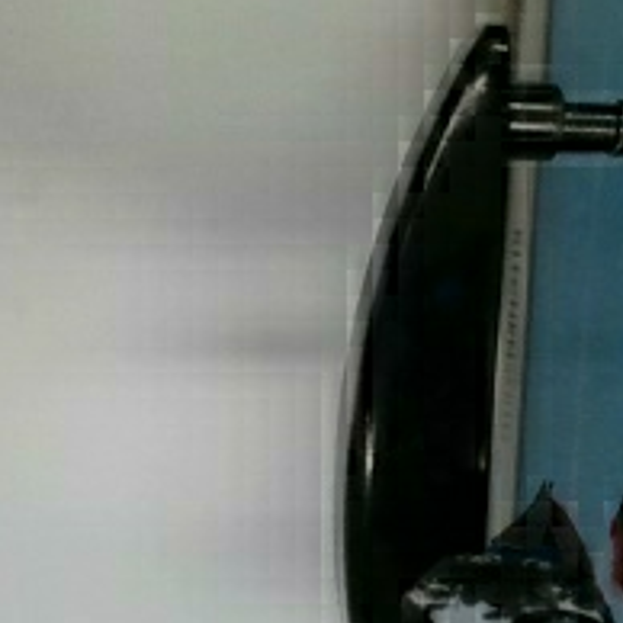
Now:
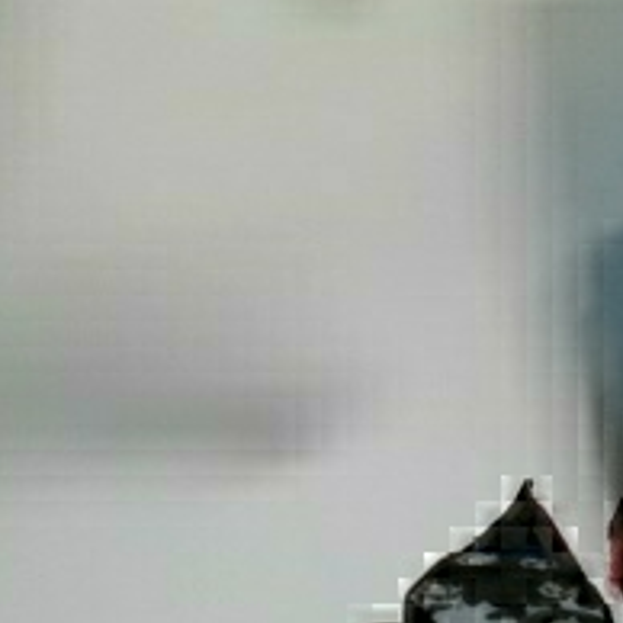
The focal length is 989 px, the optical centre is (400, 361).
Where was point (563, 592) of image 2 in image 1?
on the gripper
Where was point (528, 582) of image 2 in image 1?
on the gripper
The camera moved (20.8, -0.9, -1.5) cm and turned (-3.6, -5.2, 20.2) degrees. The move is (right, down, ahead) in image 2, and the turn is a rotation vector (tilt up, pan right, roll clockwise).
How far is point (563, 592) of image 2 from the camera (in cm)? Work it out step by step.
In image 1: it moves with the camera, so can't triangulate
Estimated depth ≈ 12.3 cm
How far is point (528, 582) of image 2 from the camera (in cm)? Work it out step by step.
In image 1: it moves with the camera, so can't triangulate
Estimated depth ≈ 12.6 cm
